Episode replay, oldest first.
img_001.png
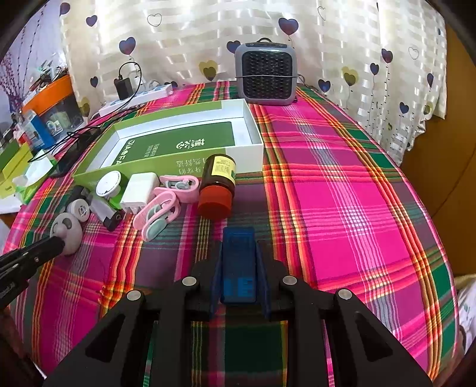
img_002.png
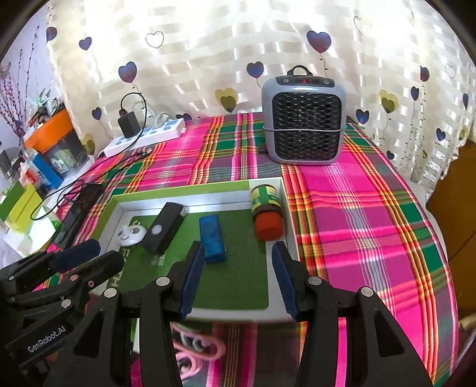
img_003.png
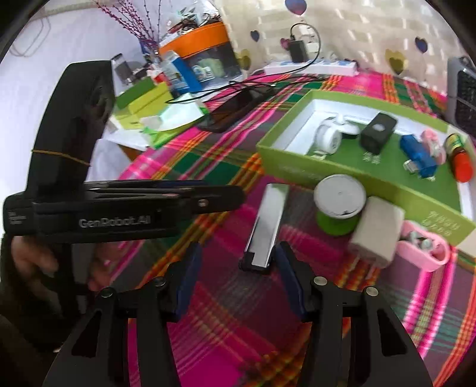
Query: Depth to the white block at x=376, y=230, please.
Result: Roughly 0.089 m.
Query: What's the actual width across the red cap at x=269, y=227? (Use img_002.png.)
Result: My estimate is 0.026 m.
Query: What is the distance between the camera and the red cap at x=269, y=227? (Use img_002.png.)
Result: The camera is 0.168 m from the red cap at x=269, y=227.
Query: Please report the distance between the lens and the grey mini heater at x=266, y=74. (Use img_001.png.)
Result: I'd say 0.276 m.
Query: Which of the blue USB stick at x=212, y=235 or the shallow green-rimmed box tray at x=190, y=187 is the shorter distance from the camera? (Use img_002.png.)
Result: The blue USB stick is nearer.
